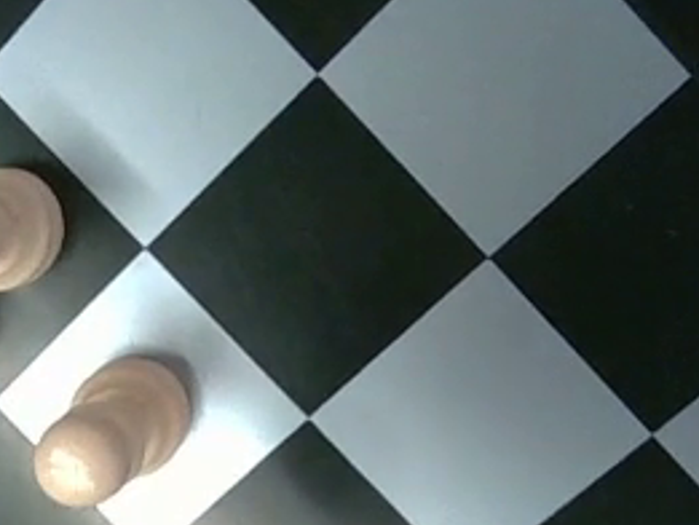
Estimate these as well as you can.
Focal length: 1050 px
* **Euclidean distance the spot at pixel x=178, y=312 to the spot at pixel x=496, y=212 (centimetres):** 4.3
* **range to the spot at pixel x=202, y=510 (centimetres):** 14.4
* **depth of the spot at pixel x=636, y=486 (centimetres):** 14.0
* **spatial distance the spot at pixel x=162, y=448 to the spot at pixel x=435, y=370 (centimetres):** 3.7
